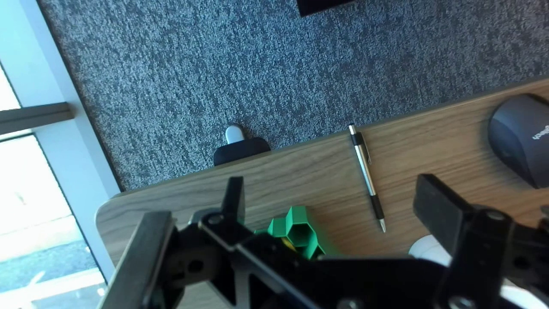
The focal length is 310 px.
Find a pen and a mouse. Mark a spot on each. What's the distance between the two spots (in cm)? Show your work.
Pen: at (366, 171), depth ≈ 32.9 cm
Mouse: at (521, 137), depth ≈ 28.9 cm
Gap across the image ≈ 13.5 cm
Depth gap = 32.9 - 28.9 = 4.0 cm
Total distance = √(gap across the image² + depth gap²) = √(13.5² + 4.0²) = 14.1 cm
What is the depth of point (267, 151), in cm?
35.3
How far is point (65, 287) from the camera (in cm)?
127.1
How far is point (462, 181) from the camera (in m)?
0.33
